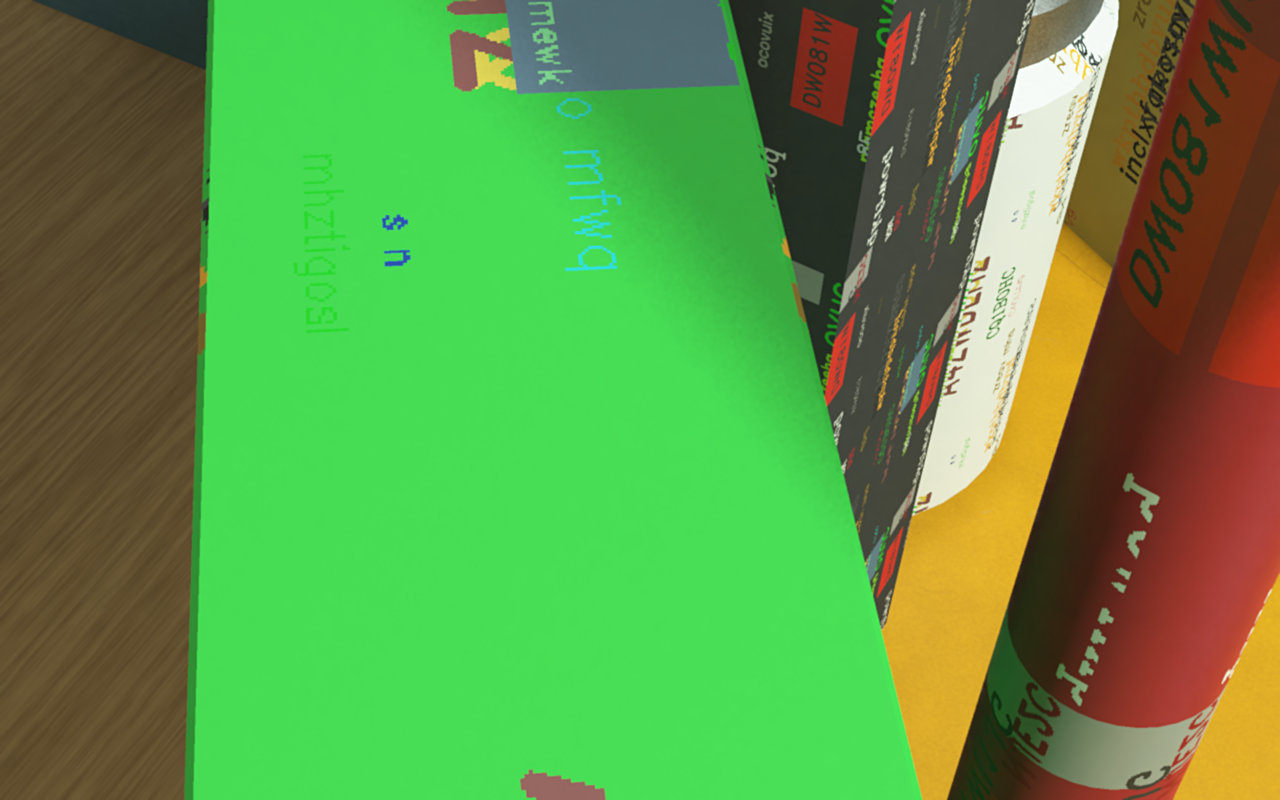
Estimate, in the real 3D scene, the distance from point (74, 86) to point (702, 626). 177.0cm
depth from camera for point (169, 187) 175.7cm
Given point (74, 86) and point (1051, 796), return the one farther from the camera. point (74, 86)
